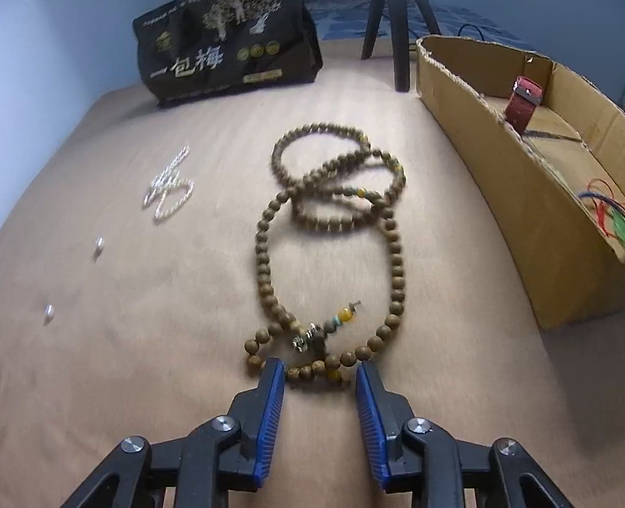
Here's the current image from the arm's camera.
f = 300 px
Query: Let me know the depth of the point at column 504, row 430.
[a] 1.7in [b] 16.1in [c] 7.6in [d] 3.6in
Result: d
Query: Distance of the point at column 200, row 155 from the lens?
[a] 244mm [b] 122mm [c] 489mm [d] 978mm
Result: a
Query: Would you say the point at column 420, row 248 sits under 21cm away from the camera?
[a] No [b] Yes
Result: b
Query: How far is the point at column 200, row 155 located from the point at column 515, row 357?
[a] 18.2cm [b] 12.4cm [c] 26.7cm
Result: c
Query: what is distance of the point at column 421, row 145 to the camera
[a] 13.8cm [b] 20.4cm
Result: b
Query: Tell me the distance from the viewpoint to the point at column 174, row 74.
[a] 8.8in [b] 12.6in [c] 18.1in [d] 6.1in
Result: b
